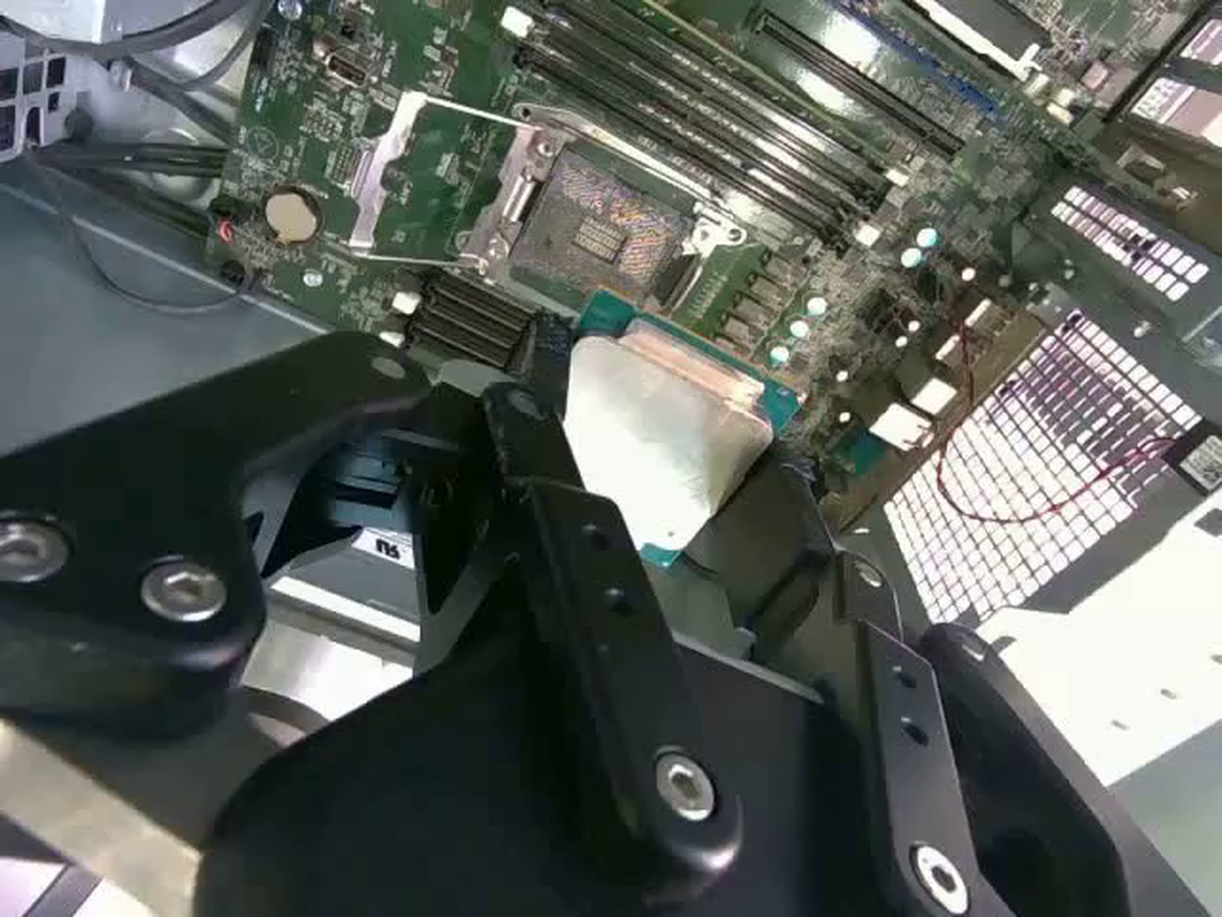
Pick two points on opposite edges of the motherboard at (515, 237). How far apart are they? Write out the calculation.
Real span ≈ 31.7 cm
Edges: (212, 237), (1014, 237)
Span in pixels = 1014 − 212 = 802 px
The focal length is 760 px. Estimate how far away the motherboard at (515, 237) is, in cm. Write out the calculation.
Distance = focal length × real span / span in pixels = 760 × 31.7 / 802 = 30.0 cm
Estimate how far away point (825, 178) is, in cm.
29.0
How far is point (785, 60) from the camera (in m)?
0.267
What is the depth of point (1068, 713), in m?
0.509
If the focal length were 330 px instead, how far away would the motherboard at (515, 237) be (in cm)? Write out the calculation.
Distance = focal length × real span / span in pixels = 330 × 31.7 / 802 = 13.0 cm
